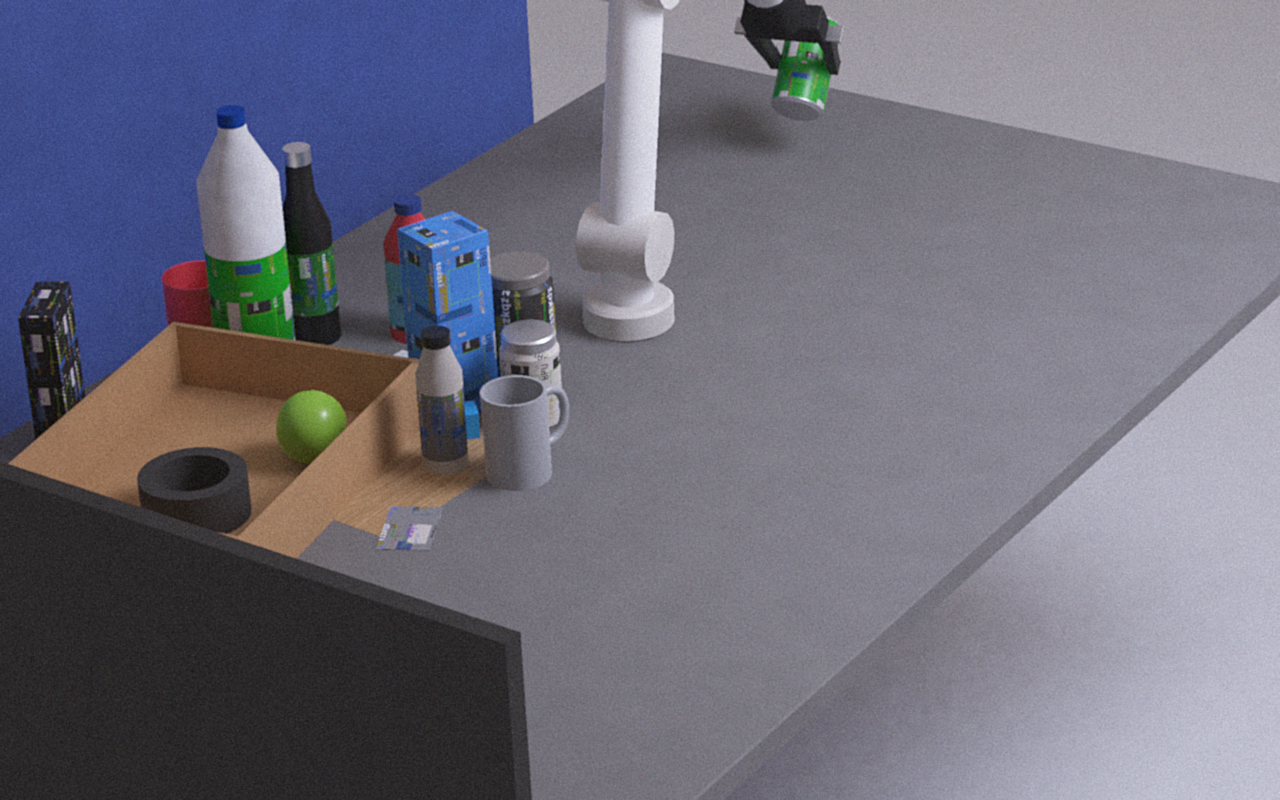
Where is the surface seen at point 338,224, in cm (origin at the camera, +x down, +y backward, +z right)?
(-22.9, -431.0, -39.4)

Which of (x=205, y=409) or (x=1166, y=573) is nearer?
(x=205, y=409)

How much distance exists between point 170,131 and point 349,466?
791mm

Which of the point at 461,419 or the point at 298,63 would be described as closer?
the point at 461,419

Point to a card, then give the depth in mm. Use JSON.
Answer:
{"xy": [409, 528], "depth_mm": 3316}

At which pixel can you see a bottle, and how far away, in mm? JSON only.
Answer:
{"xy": [244, 233], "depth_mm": 3519}

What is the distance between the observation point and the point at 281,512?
323.0 cm

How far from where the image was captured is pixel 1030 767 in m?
4.244

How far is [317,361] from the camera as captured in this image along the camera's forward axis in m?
3.530

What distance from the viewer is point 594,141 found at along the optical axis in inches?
164.36

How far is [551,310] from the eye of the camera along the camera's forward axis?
3526 mm

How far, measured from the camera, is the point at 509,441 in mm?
3351

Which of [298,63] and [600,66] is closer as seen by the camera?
[298,63]

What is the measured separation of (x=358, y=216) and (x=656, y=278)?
799 millimetres

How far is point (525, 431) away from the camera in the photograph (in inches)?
131.80

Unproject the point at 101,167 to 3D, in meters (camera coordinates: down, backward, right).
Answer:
(-0.275, -3.899, -0.636)

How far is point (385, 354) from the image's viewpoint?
11.479 feet

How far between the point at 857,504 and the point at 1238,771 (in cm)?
110.9

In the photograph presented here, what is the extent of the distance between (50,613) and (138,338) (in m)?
1.206
